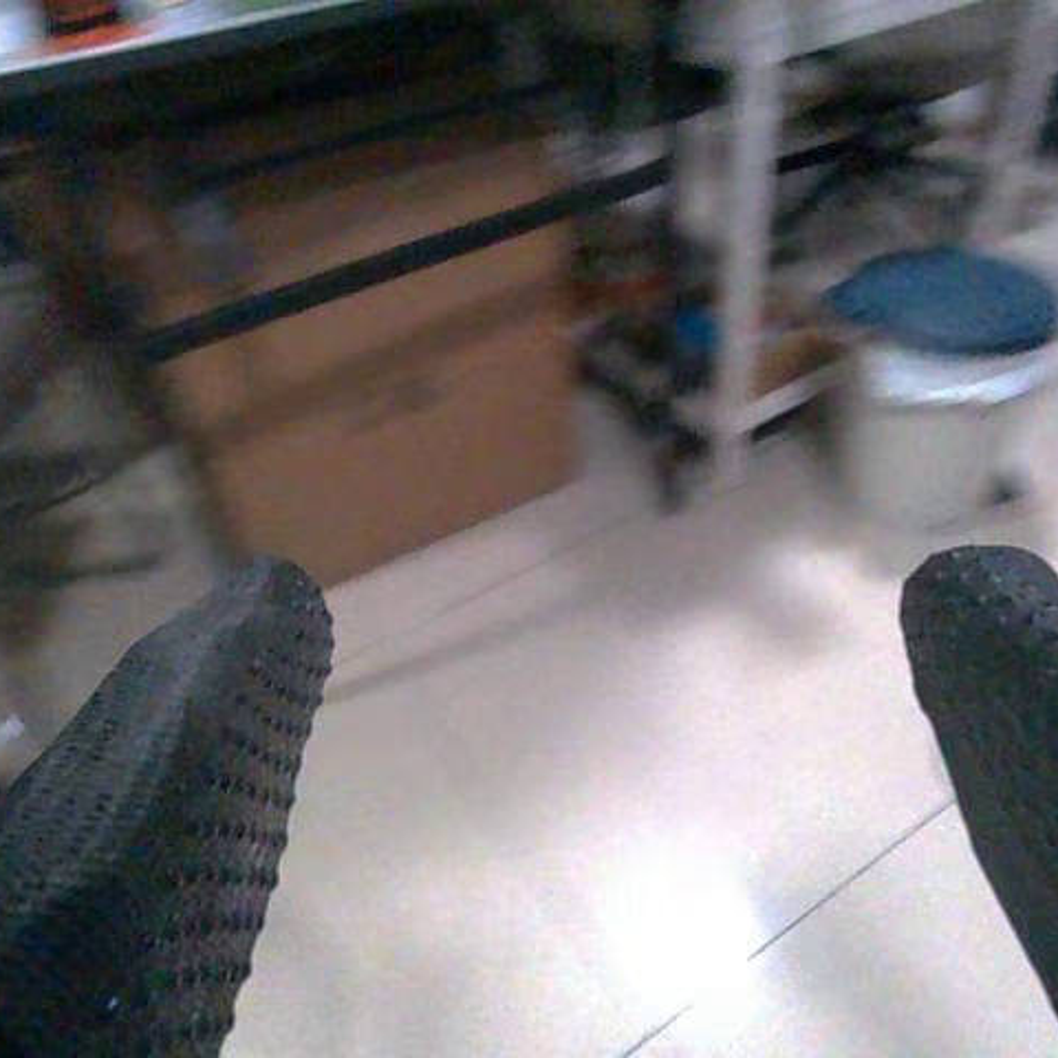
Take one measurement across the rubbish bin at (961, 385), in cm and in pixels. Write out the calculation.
Real span ≈ 23.0 cm
Edge pixels: (838, 395), (1042, 380)
Span in pixels = √((1042 − 838)² + (395 − 380)²) = 205 px
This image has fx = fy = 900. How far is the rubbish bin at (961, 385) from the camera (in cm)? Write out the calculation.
Distance from the camera = focal length × real span ÷ span in pixels = 900 × 23.0 ÷ 205 = 101.0 cm
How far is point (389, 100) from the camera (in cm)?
87.0
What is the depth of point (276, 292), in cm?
85.2
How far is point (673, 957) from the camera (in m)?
0.807
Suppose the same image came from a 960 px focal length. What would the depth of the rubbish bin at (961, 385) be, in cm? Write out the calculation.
Distance from the camera = focal length × real span ÷ span in pixels = 960 × 23.0 ÷ 205 = 107.7 cm
